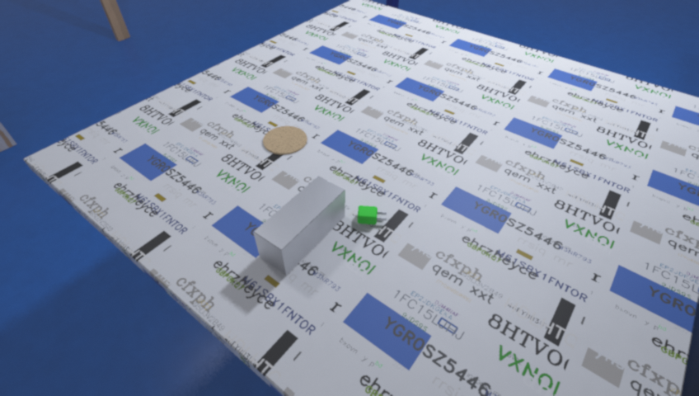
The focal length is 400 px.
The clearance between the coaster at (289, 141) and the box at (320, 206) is 0.142 m.
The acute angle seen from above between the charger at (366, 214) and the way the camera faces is 86°.
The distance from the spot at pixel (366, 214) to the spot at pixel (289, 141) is 0.252 m.
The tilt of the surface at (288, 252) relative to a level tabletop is 90°.
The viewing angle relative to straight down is 44°.
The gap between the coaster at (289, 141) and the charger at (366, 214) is 0.197 m.
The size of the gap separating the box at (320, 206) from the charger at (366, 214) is 0.021 m.
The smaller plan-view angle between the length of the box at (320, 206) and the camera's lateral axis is 54°.
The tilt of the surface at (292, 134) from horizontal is 0°.
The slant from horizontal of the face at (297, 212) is 0°.
